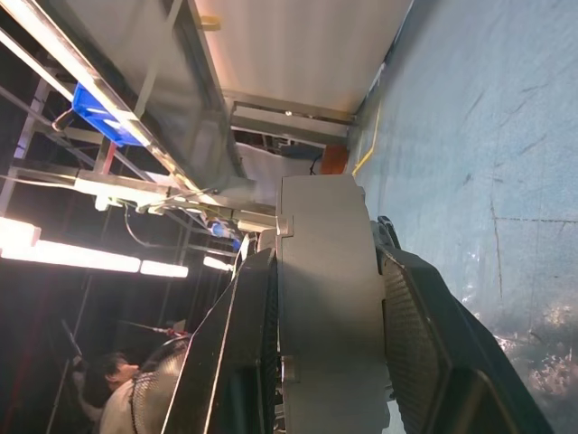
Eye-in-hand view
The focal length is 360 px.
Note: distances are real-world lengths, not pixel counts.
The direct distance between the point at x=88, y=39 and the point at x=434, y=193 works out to 44 cm.
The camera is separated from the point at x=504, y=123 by 23 cm.
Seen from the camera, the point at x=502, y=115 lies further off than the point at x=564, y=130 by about 6 cm.
